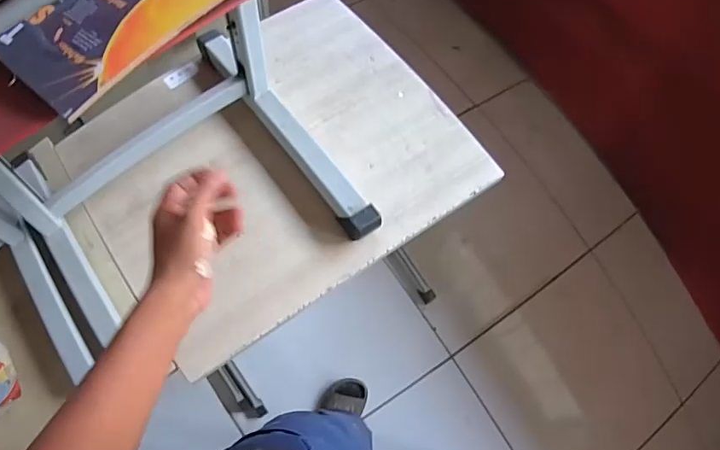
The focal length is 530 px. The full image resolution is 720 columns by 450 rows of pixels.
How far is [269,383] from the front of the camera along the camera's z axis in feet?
4.304

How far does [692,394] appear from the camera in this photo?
4.644 feet

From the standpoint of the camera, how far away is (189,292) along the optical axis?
410 mm

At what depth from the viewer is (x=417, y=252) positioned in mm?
2864

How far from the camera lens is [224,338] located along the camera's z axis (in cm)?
72.3

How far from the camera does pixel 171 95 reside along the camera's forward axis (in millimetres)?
866

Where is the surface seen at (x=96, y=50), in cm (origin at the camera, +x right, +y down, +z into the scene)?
(-22.3, -16.5, 40.5)

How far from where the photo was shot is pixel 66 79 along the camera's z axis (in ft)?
1.286

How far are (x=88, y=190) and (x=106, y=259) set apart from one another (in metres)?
0.115

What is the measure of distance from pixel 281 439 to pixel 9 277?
54.4 cm

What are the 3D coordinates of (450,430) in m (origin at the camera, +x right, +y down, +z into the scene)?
(0.256, 0.548, 1.336)

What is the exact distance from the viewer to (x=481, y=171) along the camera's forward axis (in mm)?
861

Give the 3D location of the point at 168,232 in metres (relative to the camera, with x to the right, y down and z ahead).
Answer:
(-0.160, 0.003, 0.424)

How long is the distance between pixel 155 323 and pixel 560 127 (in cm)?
159.2

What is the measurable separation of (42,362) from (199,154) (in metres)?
0.414

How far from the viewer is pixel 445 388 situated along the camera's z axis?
54.06 inches
